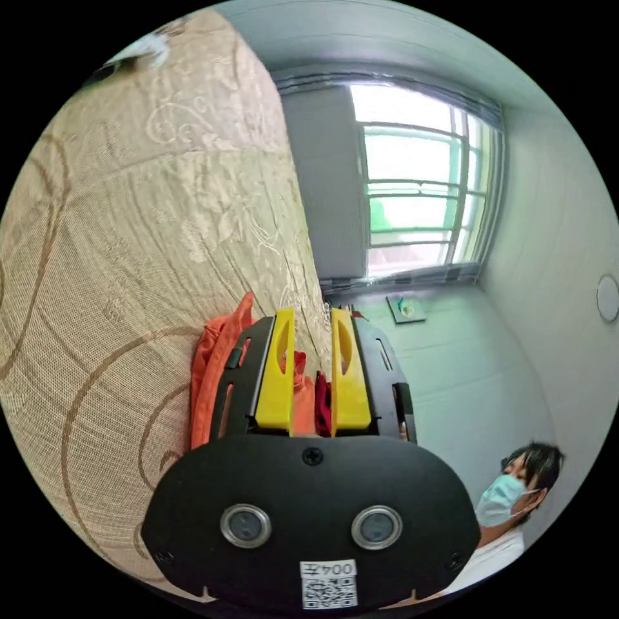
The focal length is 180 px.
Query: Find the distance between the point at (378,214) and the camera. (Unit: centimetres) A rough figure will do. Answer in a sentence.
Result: The camera sees the point at (378,214) at a depth of 220 centimetres.
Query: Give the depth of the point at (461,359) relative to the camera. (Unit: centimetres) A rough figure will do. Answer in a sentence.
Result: The point at (461,359) is at a depth of 191 centimetres.
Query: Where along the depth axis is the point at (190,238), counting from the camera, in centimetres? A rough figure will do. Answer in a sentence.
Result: In this image, the depth of the point at (190,238) is roughly 21 centimetres.
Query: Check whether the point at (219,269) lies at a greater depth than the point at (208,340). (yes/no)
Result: Yes.
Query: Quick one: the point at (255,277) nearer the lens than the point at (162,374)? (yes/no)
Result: No.
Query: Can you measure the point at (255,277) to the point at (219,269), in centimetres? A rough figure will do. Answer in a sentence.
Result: The actual distance between the point at (255,277) and the point at (219,269) is close to 14 centimetres.
